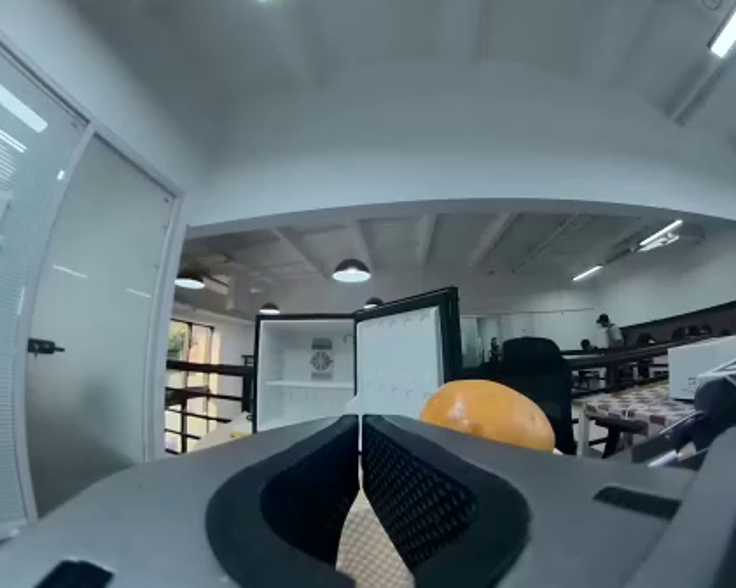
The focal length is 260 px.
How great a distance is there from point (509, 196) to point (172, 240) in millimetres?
2692

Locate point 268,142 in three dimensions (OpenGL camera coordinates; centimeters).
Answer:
(-86.9, 133.0, -203.6)

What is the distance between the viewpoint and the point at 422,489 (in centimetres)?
7.2

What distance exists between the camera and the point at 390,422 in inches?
4.02

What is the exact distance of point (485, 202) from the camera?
5.839 feet

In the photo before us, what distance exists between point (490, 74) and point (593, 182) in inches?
49.76

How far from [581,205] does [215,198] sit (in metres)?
3.056

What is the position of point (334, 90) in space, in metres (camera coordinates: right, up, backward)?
(-0.284, 1.809, -1.980)

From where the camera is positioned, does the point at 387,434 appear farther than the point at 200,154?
No

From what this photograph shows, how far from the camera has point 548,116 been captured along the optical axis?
1.699m

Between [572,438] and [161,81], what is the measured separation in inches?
148.80

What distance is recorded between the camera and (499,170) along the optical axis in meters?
1.742

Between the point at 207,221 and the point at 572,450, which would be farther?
the point at 207,221

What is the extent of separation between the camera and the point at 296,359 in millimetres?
1144

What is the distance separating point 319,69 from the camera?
72.19 inches

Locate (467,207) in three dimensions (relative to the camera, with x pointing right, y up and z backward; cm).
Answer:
(74.4, 64.2, -185.0)

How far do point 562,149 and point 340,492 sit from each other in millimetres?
2537

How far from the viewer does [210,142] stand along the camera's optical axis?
217.1cm

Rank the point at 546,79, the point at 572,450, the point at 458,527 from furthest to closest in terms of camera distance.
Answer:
the point at 546,79 > the point at 572,450 > the point at 458,527

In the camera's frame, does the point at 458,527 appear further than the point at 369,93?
No

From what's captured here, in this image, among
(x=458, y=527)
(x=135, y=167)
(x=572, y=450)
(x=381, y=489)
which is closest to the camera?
(x=458, y=527)

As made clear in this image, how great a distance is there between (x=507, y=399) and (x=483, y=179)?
197.8cm

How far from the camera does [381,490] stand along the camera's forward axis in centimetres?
9.3
